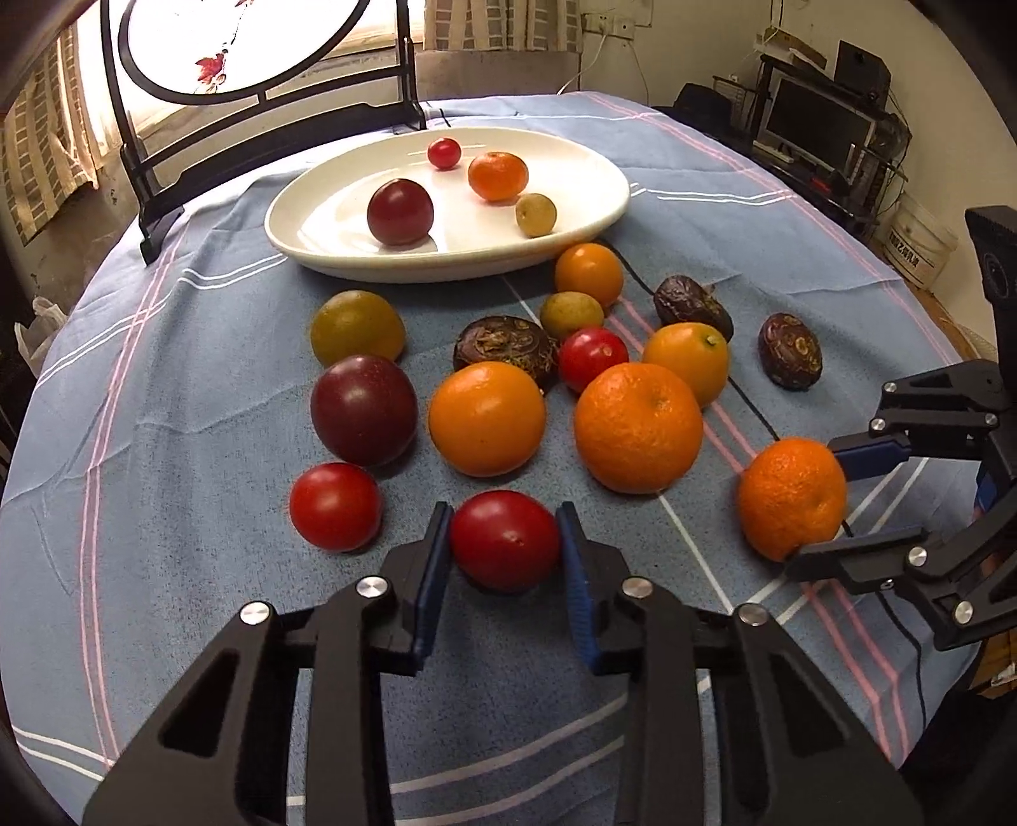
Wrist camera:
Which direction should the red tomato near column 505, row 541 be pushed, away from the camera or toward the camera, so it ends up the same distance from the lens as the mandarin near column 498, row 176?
away from the camera
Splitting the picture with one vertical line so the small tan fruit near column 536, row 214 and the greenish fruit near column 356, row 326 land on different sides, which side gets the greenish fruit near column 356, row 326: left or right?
left
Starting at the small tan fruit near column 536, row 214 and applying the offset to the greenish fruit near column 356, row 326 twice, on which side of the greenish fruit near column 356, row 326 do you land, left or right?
left
